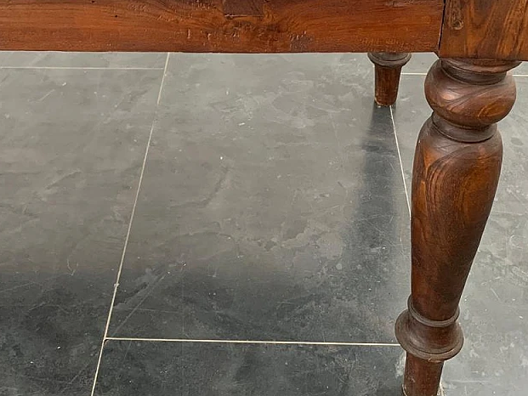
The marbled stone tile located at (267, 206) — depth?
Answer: The distance from the camera to the marbled stone tile located at (267, 206) is 2.42 m.
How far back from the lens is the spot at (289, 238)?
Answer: The camera is separated from the spot at (289, 238) by 2.33 m.
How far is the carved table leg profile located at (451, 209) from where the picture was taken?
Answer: The camera is separated from the carved table leg profile located at (451, 209) by 1.73 m.
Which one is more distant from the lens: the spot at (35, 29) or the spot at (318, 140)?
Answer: Of the spot at (35, 29) and the spot at (318, 140), the more distant from the viewpoint is the spot at (318, 140).
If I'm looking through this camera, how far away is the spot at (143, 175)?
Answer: Along the camera's viewing axis, the spot at (143, 175) is 2.51 m out.
